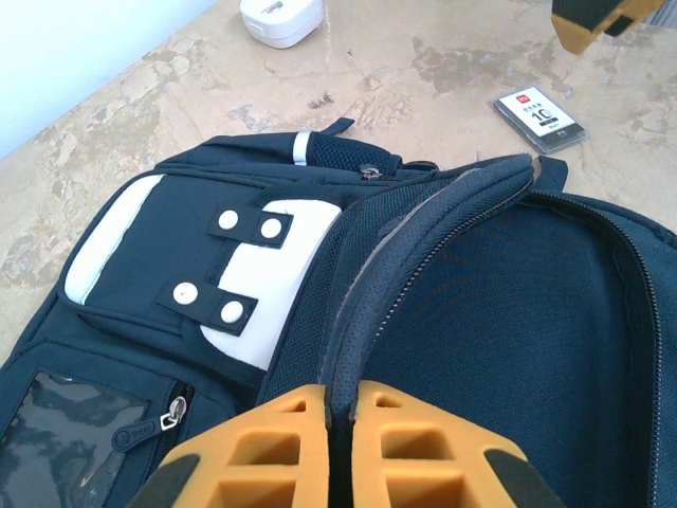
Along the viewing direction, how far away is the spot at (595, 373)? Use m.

~0.158 m

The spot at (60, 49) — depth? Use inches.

~20.0 in

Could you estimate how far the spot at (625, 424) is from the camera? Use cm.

~14.5 cm

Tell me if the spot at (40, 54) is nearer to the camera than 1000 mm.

yes

